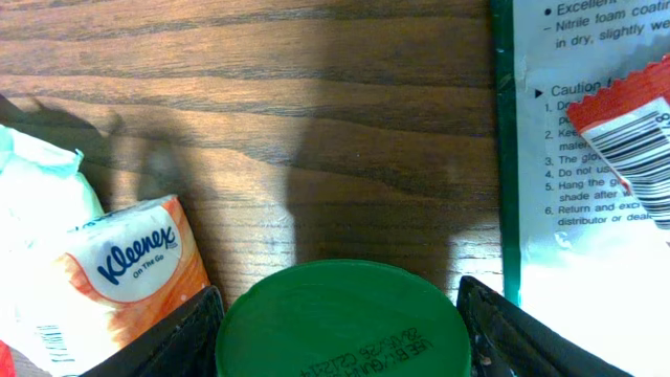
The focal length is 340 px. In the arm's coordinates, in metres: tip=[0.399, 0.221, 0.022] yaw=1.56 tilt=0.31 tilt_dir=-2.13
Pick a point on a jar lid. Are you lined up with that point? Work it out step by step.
Jar lid: pixel (340, 313)
Going straight down, the gripper lands at: (330, 311)
Error right in the picture ~ 0.006 m
Error up in the picture ~ 0.007 m
Picture right, in the arm's axes = (cos(yaw), sin(yaw)) = (cos(1.56), sin(1.56)) = (0.011, 1.000)
Picture up, in the arm's axes = (-sin(yaw), cos(yaw)) = (-1.000, 0.011)
Move = error right * picture right + error up * picture up = 0.006 * (0.011, 1.000) + 0.007 * (-1.000, 0.011) = (-0.007, 0.006) m
Target = tip + move = (0.399, 0.221) + (-0.007, 0.006) = (0.392, 0.227) m
Length of the move = sqrt((-0.007)**2 + 0.006**2) = 0.009 m
Lined up (within 0.02 m)? 0.009 < 0.02, so yes
